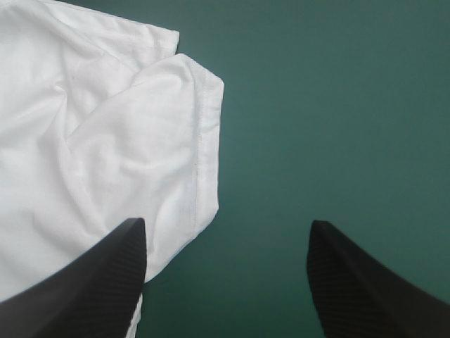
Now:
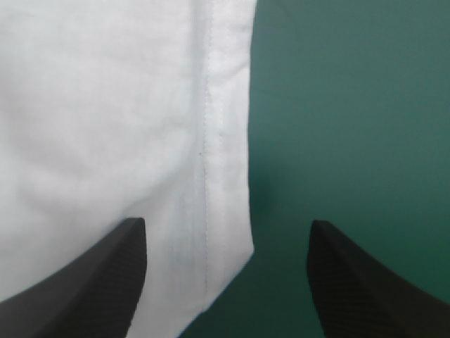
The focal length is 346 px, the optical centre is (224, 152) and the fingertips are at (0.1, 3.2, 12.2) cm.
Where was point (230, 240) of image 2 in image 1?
[208, 202]
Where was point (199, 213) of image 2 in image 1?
[193, 189]
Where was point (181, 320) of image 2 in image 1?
[181, 238]
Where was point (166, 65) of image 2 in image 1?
[183, 121]
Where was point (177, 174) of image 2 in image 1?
[184, 170]
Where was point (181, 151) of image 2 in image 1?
[187, 158]
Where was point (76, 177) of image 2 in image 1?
[144, 163]
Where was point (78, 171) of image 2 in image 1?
[143, 161]
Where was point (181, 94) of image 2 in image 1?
[188, 132]
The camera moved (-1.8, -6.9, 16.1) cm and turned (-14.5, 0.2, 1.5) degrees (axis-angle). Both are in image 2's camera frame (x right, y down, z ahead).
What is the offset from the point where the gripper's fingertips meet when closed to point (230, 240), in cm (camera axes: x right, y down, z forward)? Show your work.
In image 1: (208, 202)
Lens distortion: small
Corrected for the turn = (208, 202) rotated by (14.5, -0.2, -1.5) degrees = (207, 114)
Disparity in y = 114 − 240 = -126 px
Pixels from centre = 114 − 152 = -38 px
Depth = (focal length × move down − pixels from centre × move ahead) / disparity = (346 × (-6.9) − (-38) × 16.1) / (-126) = (-2387.4 − (-611.8)) / (-126) = -1775.6 / (-126) = 14.1 cm
Right of the camera = (x − centre x) × depth / focal length = (230 − 224) × 14.1 / 346 = 0.2 cm
Down from the camera = (y − centre y) × depth / focal length = (240 − 152) × 14.1 / 346 = 3.6 cm
Offset = (right, down, depth) − fingertips = (0.2, 3.6, 14.1) − (0.1, 3.2, 12.2) = (0.1, 0.4, 1.9) cm
If I closed now, would that point be between the fingertips? no
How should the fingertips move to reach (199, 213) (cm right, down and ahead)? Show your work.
In image 1: (193, 189)
Lens distortion: small
Corrected for the turn = (193, 189) rotated by (14.5, -0.2, -1.5) degrees = (191, 102)
Disparity in y = 102 − 213 = -111 px
Pixels from centre = 102 − 152 = -50 px
Depth = (focal length × move down − pixels from centre × move ahead) / disparity = (346 × (-6.9) − (-50) × 16.1) / (-111) = (-2387.4 − (-805)) / (-111) = -1582.4 / (-111) = 14.3 cm
Right of the camera = (x − centre x) × depth / focal length = (199 − 224) × 14.3 / 346 = -1.0 cm
Down from the camera = (y − centre y) × depth / focal length = (213 − 152) × 14.3 / 346 = 2.5 cm
Offset = (right, down, depth) − fingertips = (-1.0, 2.5, 14.3) − (0.1, 3.2, 12.2) = (-1.1, -0.7, 2.1) cm
If I closed now, would that point be between the fingertips? no
